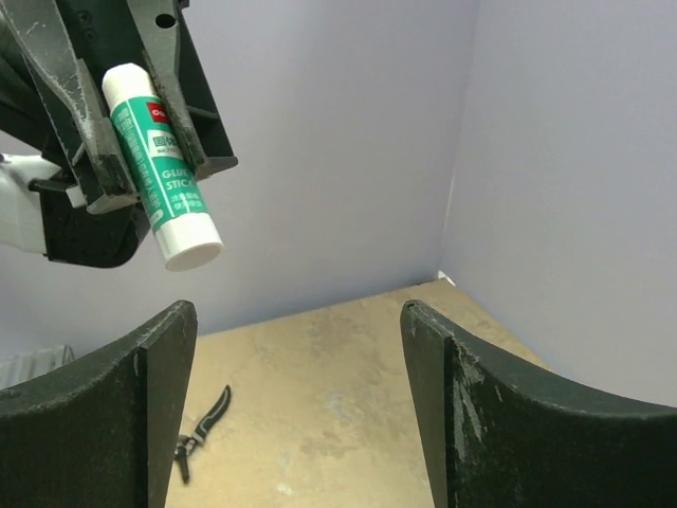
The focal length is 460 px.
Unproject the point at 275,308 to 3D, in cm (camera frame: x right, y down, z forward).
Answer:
(-12.3, 10.6, 88.3)

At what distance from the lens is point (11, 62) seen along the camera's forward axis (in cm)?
25.2

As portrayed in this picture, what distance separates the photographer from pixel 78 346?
0.759 m

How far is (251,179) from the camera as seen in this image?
744 mm

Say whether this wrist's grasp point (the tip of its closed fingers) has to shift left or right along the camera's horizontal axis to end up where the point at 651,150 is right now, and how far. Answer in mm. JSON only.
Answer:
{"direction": "right", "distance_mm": 377}

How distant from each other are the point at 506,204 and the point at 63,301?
2.453 feet

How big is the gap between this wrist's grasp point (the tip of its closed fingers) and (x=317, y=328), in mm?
681

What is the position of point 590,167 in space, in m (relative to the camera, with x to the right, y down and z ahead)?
(0.335, -0.115, 0.637)

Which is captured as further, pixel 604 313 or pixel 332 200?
pixel 332 200

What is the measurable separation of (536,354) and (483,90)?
0.448 metres

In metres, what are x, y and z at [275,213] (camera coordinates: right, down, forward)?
(-0.110, -0.070, 0.789)

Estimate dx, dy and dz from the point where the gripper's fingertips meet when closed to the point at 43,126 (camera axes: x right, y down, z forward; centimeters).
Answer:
(-17.0, -10.8, 12.4)

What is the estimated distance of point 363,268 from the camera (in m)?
0.925

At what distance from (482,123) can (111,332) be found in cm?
73.9

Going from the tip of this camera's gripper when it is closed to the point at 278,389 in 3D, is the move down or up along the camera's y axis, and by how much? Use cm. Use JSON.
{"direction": "down", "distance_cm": 17.9}

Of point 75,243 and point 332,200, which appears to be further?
point 332,200

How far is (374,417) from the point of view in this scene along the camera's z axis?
0.650 meters

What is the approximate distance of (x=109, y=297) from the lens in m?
0.741

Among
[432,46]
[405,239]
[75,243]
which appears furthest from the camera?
[405,239]

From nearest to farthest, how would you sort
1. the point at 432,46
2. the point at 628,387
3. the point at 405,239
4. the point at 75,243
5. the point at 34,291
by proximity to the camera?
the point at 75,243, the point at 628,387, the point at 34,291, the point at 432,46, the point at 405,239

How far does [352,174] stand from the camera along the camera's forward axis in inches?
32.08

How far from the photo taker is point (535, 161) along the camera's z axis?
28.32 inches

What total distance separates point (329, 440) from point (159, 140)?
0.552m

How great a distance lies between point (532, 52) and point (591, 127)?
0.150 metres

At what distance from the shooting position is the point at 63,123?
176 millimetres

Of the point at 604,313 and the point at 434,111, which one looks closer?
the point at 604,313

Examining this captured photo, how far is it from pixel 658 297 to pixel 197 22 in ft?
2.246
